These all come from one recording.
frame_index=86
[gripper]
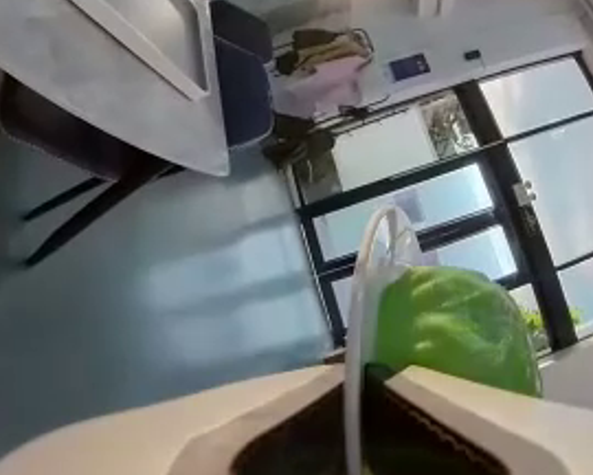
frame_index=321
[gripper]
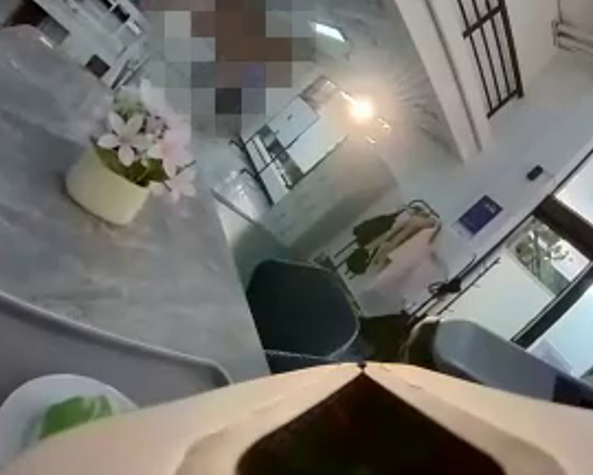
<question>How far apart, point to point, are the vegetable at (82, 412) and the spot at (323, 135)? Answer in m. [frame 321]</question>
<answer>Roughly 5.77 m.</answer>
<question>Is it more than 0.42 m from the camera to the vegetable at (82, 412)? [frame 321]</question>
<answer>No</answer>
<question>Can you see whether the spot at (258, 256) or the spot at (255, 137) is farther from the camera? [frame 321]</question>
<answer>My answer is the spot at (255, 137).</answer>
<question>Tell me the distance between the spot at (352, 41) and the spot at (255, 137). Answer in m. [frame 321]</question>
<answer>It comes to 2.76 m.</answer>
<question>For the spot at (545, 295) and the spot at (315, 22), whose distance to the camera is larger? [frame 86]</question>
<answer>the spot at (315, 22)</answer>
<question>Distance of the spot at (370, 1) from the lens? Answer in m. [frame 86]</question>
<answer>The spot at (370, 1) sits about 3.90 m away.</answer>
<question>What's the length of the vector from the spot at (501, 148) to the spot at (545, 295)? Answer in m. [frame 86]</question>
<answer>Somewhere around 1.93 m.</answer>
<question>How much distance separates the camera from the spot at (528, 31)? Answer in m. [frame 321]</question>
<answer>About 3.16 m.</answer>
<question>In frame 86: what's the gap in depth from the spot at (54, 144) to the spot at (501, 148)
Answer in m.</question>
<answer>2.89 m more distance.</answer>
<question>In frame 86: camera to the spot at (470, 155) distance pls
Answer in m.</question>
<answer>Depth: 3.67 m.</answer>
